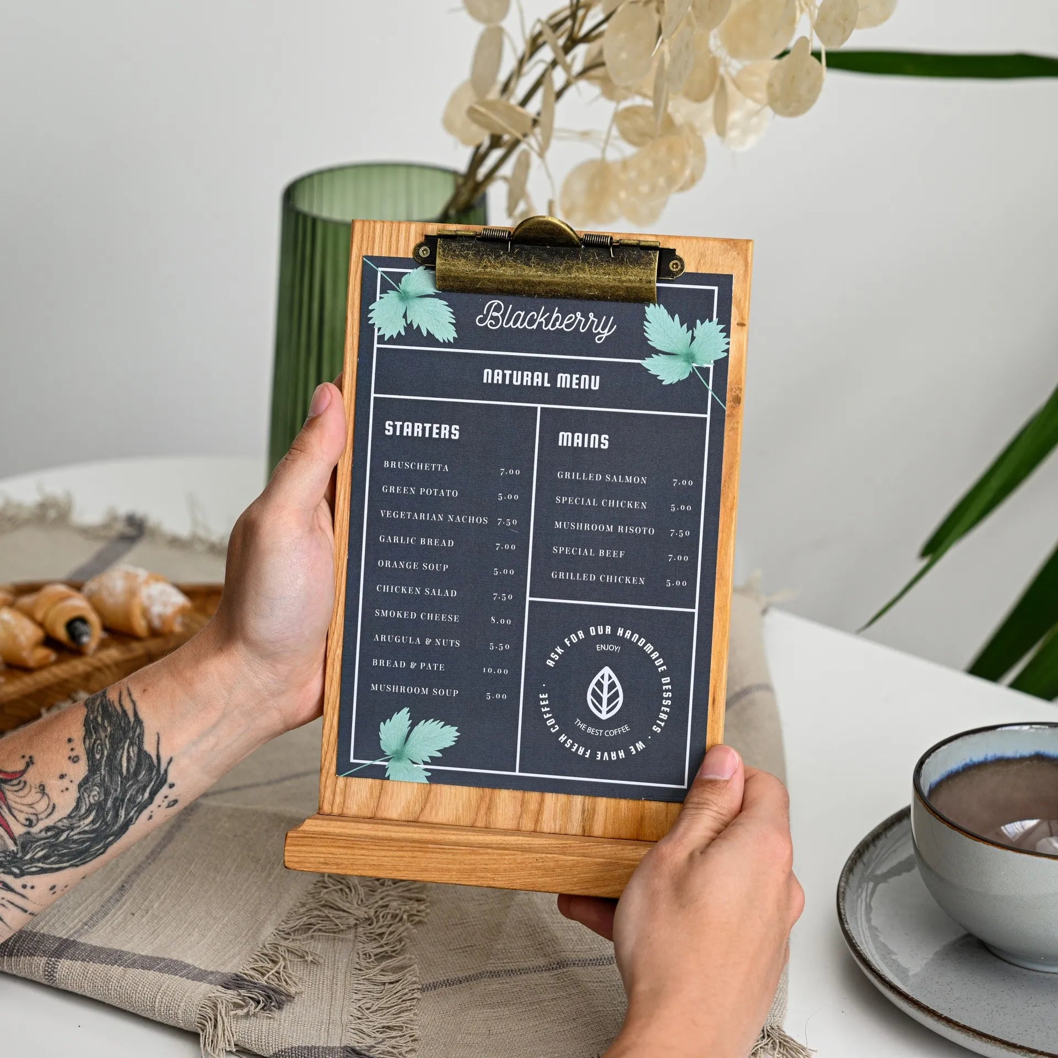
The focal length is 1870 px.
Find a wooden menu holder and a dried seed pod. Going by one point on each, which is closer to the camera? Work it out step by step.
Wooden menu holder: pixel (502, 814), depth ≈ 76.0 cm
Dried seed pod: pixel (546, 113), depth ≈ 84.9 cm
Depths: 76.0 < 84.9
Closer to the camera: wooden menu holder
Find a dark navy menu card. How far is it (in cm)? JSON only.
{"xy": [532, 536], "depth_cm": 75.8}
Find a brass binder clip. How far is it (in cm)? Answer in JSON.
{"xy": [548, 262], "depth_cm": 75.7}
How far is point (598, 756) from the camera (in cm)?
75.7
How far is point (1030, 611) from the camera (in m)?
1.096
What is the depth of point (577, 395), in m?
0.756
